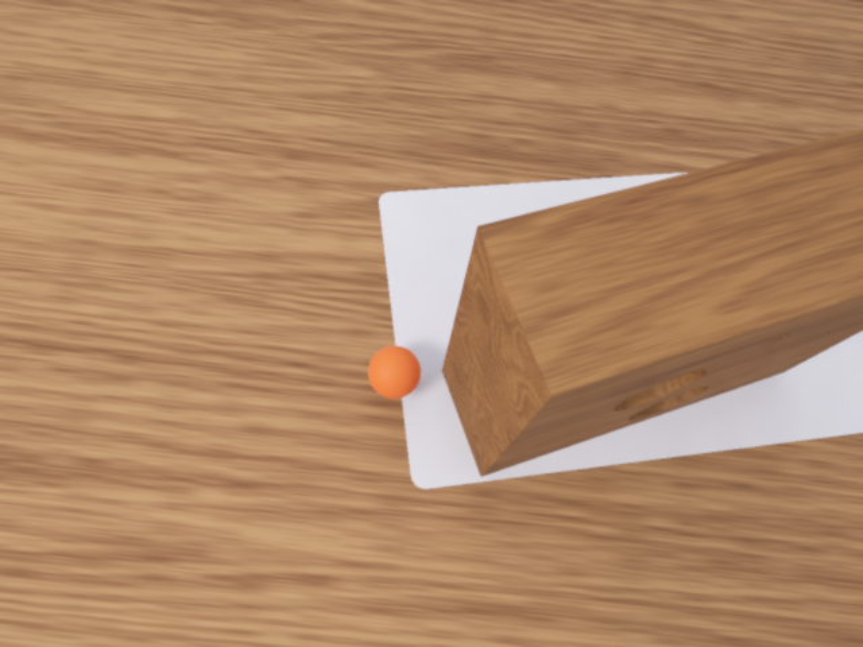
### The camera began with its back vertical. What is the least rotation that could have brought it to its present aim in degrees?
~65°

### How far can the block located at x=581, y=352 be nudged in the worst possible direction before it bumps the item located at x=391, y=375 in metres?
~0.015m

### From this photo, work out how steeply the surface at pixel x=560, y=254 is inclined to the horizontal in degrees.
~0°

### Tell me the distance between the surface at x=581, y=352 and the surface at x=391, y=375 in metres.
~0.149m

